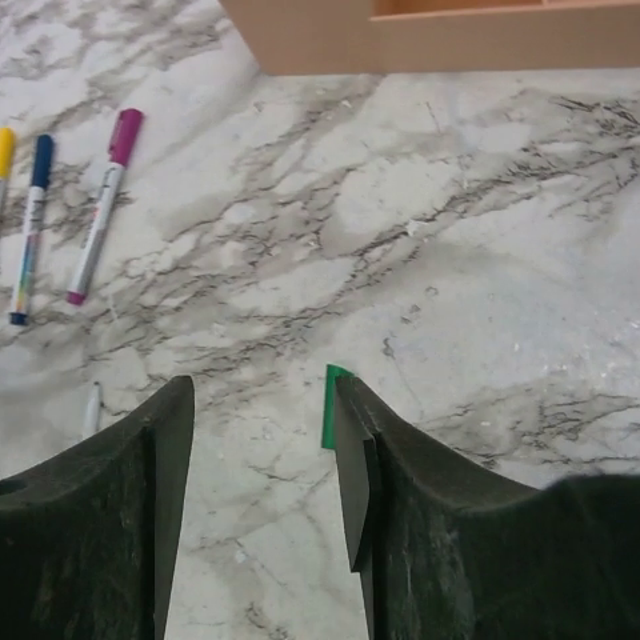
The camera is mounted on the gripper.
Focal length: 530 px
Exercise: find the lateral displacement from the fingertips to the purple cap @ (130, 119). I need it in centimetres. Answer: left 9.7
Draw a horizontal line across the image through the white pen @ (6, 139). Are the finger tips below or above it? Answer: Below
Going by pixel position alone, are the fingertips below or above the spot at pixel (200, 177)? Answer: Below
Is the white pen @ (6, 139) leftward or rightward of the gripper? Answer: left
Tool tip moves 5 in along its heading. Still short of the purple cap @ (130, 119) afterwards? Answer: Yes
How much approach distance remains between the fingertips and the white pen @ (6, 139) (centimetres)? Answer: 29.0
